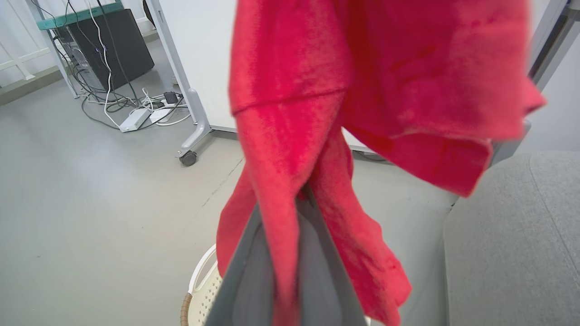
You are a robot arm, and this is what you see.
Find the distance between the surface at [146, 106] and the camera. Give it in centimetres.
129.9 cm

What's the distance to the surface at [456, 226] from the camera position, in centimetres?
40.7 cm

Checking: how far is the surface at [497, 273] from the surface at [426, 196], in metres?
0.449 m

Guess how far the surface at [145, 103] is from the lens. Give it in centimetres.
132.4 cm

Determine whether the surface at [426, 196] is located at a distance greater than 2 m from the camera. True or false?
False

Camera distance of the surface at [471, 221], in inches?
14.2 in

